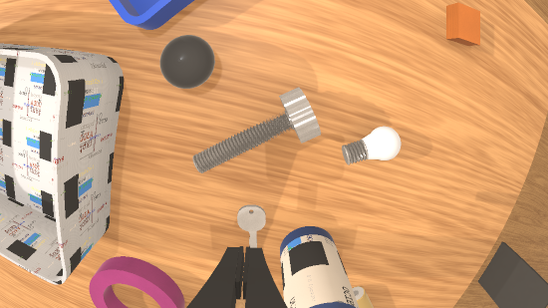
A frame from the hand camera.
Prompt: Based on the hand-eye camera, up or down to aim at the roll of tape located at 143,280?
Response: To be aimed dead at the roll of tape located at 143,280, I should move in my camera view down.

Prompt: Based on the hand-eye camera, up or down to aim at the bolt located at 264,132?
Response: To be aimed dead at the bolt located at 264,132, I should move in my camera view up.

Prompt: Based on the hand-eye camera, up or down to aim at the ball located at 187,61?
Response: To be aimed dead at the ball located at 187,61, I should move in my camera view up.

